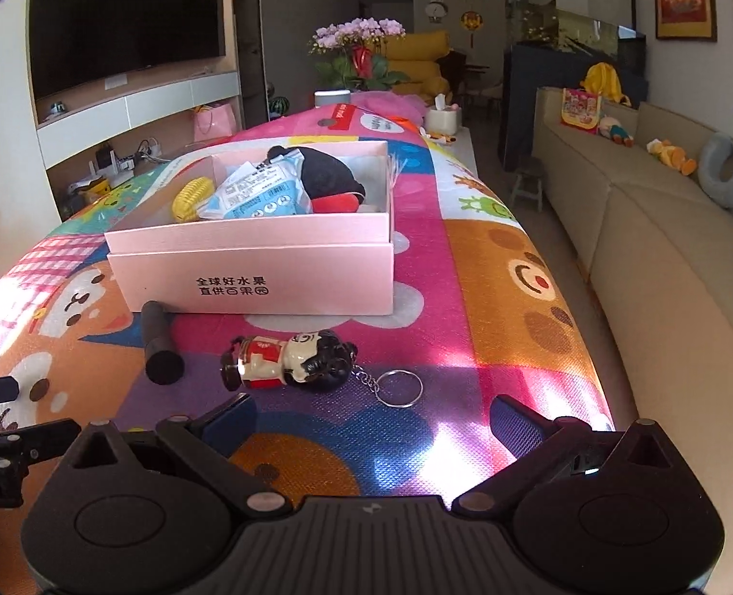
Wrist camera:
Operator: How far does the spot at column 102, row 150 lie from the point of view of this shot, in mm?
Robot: 1507 millimeters.
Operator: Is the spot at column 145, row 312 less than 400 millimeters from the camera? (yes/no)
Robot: Yes.
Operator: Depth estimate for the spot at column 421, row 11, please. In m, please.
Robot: 4.162 meters.
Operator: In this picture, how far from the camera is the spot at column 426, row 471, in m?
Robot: 0.137 meters.
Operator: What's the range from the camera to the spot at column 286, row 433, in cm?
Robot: 15.5 centimeters.
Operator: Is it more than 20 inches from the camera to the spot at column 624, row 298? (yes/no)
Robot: Yes.
